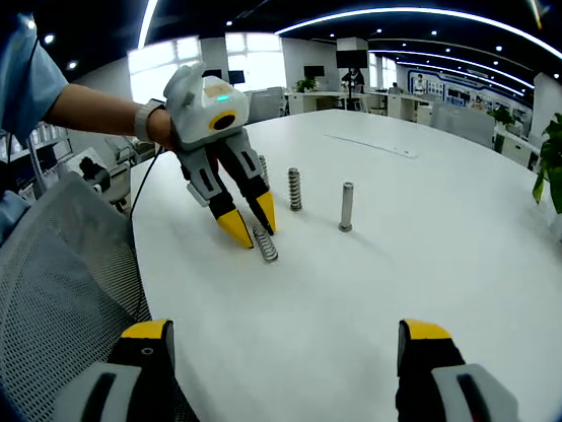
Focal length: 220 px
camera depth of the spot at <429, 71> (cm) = 463
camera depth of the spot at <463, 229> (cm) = 22
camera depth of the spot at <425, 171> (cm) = 38
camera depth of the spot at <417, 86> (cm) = 516
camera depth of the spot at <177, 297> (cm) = 19
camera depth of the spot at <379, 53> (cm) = 519
